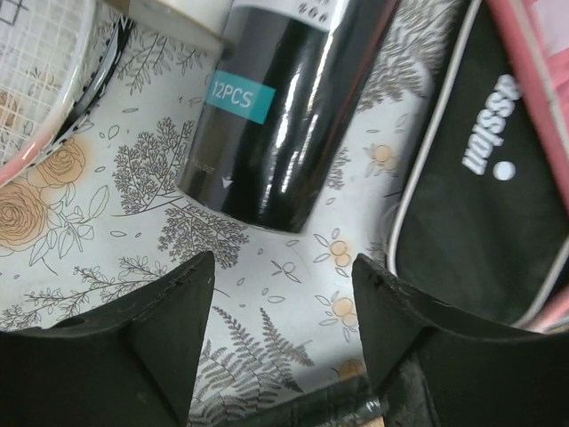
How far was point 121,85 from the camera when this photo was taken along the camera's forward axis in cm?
18.8

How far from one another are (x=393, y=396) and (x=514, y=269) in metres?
0.150

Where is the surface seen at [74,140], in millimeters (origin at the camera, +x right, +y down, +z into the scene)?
(-117, -42, 189)

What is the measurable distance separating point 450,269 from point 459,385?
0.491 ft

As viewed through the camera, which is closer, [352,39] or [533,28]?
[352,39]

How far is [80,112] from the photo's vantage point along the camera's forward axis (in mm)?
180

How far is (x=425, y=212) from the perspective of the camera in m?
0.190

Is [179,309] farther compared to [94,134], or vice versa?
[94,134]

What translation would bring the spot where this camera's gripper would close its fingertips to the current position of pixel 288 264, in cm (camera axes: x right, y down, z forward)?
(0.3, 0.9, 5.7)

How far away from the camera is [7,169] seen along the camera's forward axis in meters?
0.170

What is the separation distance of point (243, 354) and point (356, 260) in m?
0.109

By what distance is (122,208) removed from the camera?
196mm

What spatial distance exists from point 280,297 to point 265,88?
12.4 centimetres

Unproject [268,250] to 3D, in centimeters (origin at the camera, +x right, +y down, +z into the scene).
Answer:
(-1.0, 2.0, 20.4)

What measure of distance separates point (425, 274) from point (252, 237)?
99 millimetres

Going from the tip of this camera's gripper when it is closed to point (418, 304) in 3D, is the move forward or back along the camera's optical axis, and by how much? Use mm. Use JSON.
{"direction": "back", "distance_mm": 59}

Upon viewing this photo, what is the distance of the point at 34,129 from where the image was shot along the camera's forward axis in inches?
7.34

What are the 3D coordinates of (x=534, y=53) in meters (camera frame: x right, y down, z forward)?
(0.129, -0.084, 0.177)

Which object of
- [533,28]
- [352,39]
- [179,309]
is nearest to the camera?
[179,309]

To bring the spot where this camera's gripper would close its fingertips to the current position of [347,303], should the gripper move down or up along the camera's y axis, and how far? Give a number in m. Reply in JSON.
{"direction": "down", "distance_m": 0.034}

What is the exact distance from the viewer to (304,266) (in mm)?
207

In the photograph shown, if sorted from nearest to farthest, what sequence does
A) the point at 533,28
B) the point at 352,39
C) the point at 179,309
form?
the point at 179,309 → the point at 352,39 → the point at 533,28

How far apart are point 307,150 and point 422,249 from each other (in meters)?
0.097

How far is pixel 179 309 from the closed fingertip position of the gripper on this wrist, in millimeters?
56

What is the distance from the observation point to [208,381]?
0.211 metres

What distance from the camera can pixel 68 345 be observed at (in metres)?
0.052
